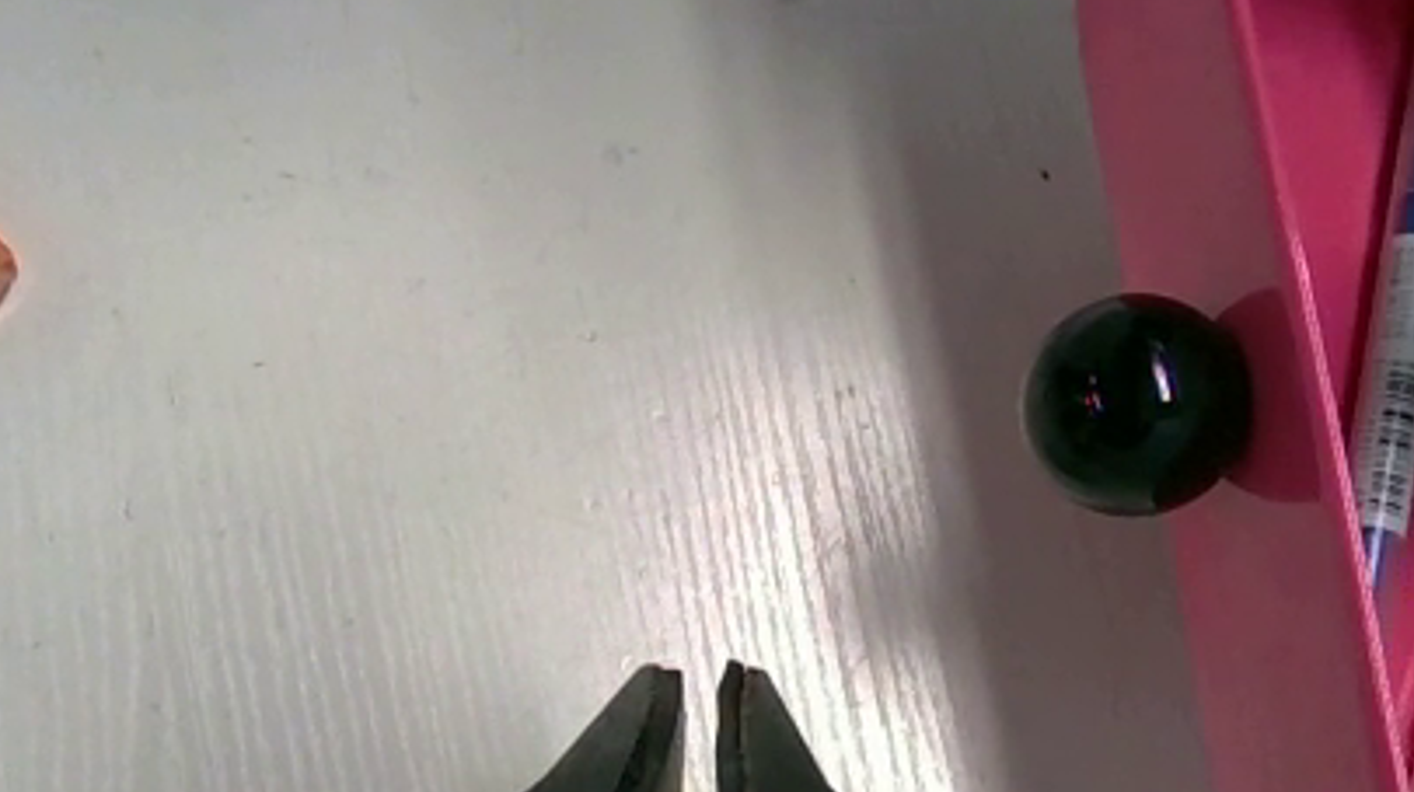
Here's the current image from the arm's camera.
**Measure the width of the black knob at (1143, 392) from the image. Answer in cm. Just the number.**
2.9

